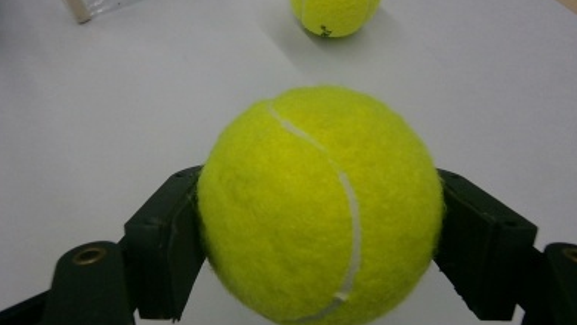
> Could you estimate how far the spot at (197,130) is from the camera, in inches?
8.6 inches
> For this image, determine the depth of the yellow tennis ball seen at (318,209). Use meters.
0.066 meters
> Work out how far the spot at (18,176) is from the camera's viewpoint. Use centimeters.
20.1 centimeters
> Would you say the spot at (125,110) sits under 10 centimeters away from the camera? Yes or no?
no
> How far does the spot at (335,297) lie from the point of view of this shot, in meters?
0.068 meters
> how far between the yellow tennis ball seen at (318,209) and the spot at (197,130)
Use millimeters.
171 millimeters
